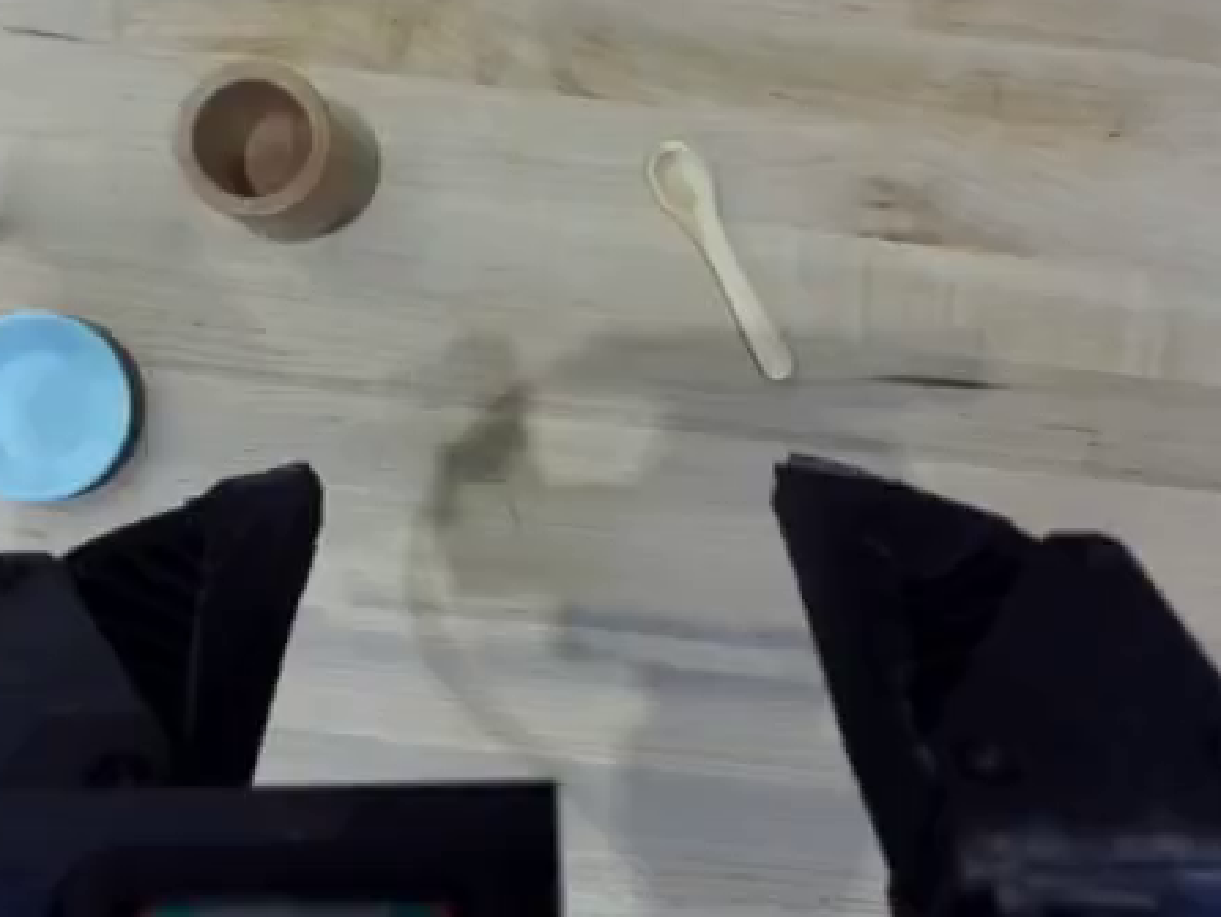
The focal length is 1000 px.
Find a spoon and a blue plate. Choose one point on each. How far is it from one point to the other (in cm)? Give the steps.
Spoon: at (718, 255), depth ≈ 42.4 cm
Blue plate: at (36, 403), depth ≈ 41.8 cm
Difference in the image plane ≈ 29.2 cm
Depth difference = 42.4 - 41.8 = 0.6 cm
Distance = √(difference in the image plane² + depth difference²) = √(29.2² + 0.6²) = 29.2 cm
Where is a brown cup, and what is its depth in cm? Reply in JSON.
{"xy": [261, 140], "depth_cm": 40.9}
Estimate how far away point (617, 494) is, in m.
0.43
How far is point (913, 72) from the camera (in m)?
0.43
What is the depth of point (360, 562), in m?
0.43
